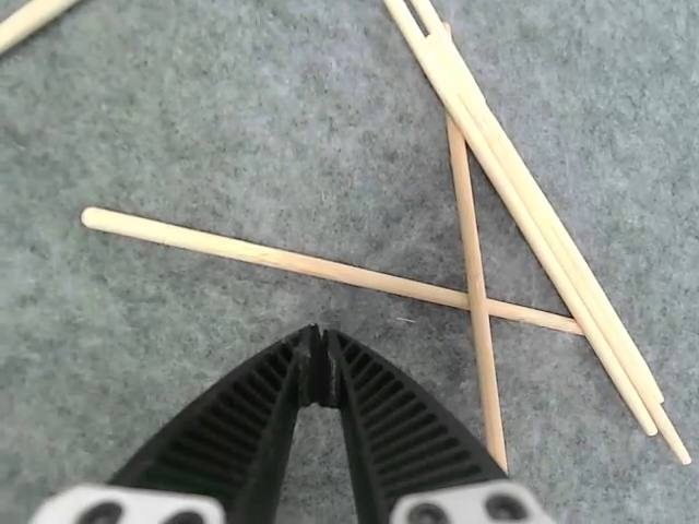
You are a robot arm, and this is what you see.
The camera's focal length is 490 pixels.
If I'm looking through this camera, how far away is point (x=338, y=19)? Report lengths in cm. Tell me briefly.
Maybe 17.0 cm.

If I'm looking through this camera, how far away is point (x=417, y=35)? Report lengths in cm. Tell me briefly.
Maybe 17.6 cm.

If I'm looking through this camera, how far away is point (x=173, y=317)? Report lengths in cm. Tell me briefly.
Maybe 13.6 cm.

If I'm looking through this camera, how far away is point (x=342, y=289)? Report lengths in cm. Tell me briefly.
Maybe 15.5 cm.

